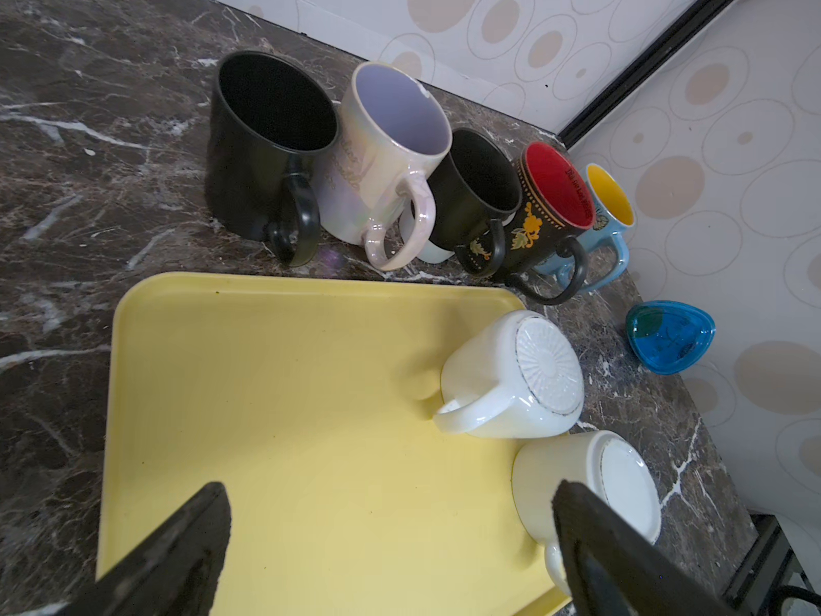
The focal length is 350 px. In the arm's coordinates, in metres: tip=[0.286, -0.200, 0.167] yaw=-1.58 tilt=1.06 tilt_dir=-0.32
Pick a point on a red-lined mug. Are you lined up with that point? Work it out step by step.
Red-lined mug: pixel (547, 238)
Spot straight below the gripper: (269, 516)
Offset right in the picture ≈ 0.218 m
Offset up in the picture ≈ 0.226 m
Picture right, in the arm's axes = (cos(yaw), sin(yaw)) = (cos(-1.58), sin(-1.58)) = (-0.009, -1.000)
Picture up, in the arm's axes = (-sin(yaw), cos(yaw)) = (1.000, -0.009)
Move = offset right * picture right + offset up * picture up = 0.218 * (-0.009, -1.000) + 0.226 * (1.000, -0.009) = (0.224, -0.220) m
Goal = tip + move = (0.286, -0.200) + (0.224, -0.220) = (0.510, -0.420) m
Length of the move = sqrt(0.224^2 + (-0.220)^2) = 0.314 m
Lined up (within 0.02 m)? 0.314 >= 0.02, so no
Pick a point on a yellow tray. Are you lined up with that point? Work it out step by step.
Yellow tray: pixel (276, 379)
Spot straight below the gripper: (269, 516)
Offset right in the picture ≈ -0.009 m, after correcting for the viewing angle (in raw pixels, the point is right of the landing spot)
Offset up in the picture ≈ 0.080 m
Picture right, in the arm's axes = (cos(yaw), sin(yaw)) = (cos(-1.58), sin(-1.58)) = (-0.009, -1.000)
Picture up, in the arm's axes = (-sin(yaw), cos(yaw)) = (1.000, -0.009)
Move = offset right * picture right + offset up * picture up = -0.009 * (-0.009, -1.000) + 0.080 * (1.000, -0.009) = (0.080, 0.008) m
Goal = tip + move = (0.286, -0.200) + (0.080, 0.008) = (0.366, -0.192) m
Length of the move = sqrt(0.080^2 + 0.008^2) = 0.080 m
Lined up (within 0.02 m)? 0.080 >= 0.02, so no
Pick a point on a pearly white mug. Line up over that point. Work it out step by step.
Pearly white mug: pixel (594, 458)
Spot straight below the gripper: (269, 516)
Offset right in the picture ≈ 0.221 m
Offset up in the picture ≈ 0.033 m
Picture right, in the arm's axes = (cos(yaw), sin(yaw)) = (cos(-1.58), sin(-1.58)) = (-0.009, -1.000)
Picture up, in the arm's axes = (-sin(yaw), cos(yaw)) = (1.000, -0.009)
Move = offset right * picture right + offset up * picture up = 0.221 * (-0.009, -1.000) + 0.033 * (1.000, -0.009) = (0.031, -0.221) m
Goal = tip + move = (0.286, -0.200) + (0.031, -0.221) = (0.317, -0.421) m
Length of the move = sqrt(0.031^2 + (-0.221)^2) = 0.223 m
Lined up before moving (within 0.02 m)? 0.223 >= 0.02, so no
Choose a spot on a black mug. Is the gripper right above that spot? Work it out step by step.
Black mug: pixel (273, 116)
Spot straight below the gripper: (269, 516)
Offset right in the picture ≈ -0.051 m
Offset up in the picture ≈ 0.251 m
Picture right, in the arm's axes = (cos(yaw), sin(yaw)) = (cos(-1.58), sin(-1.58)) = (-0.009, -1.000)
Picture up, in the arm's axes = (-sin(yaw), cos(yaw)) = (1.000, -0.009)
Move = offset right * picture right + offset up * picture up = -0.051 * (-0.009, -1.000) + 0.251 * (1.000, -0.009) = (0.251, 0.049) m
Goal = tip + move = (0.286, -0.200) + (0.251, 0.049) = (0.537, -0.151) m
Length of the move = sqrt(0.251^2 + 0.049^2) = 0.256 m
Lined up (within 0.02 m)? 0.256 >= 0.02, so no
